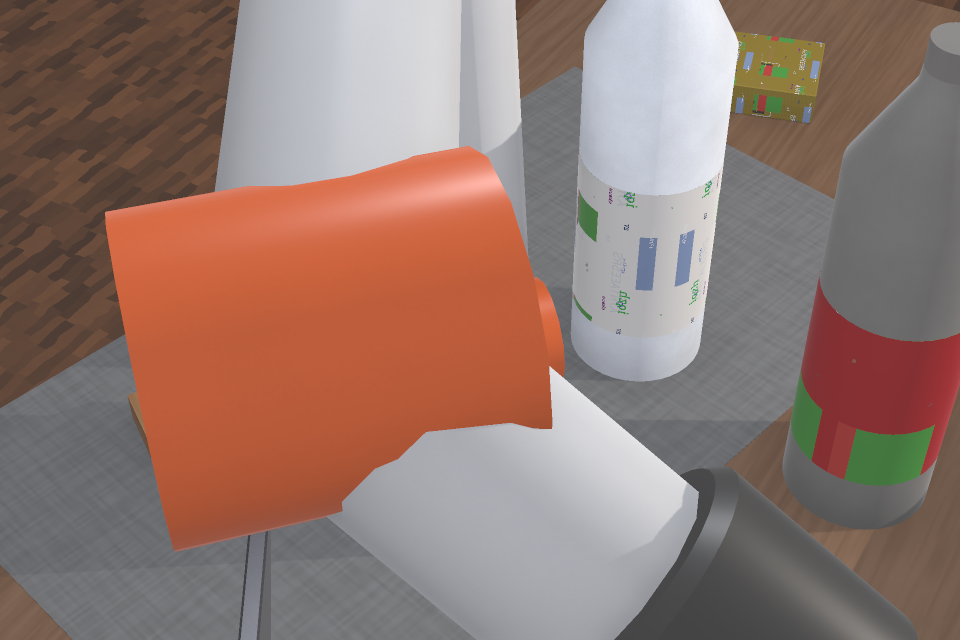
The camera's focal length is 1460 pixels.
viewer distance to the box near (776, 77): 1177 millimeters
distance from camera to the surface at (761, 49): 1208 millimeters
the surface at (359, 55) depth from viewpoint: 276 millimeters
farther from viewpoint the surface at (103, 164) vs the surface at (817, 485): The surface at (103, 164)
the surface at (819, 322) depth from viewpoint: 806 millimeters
depth of the surface at (646, 256): 891 millimeters
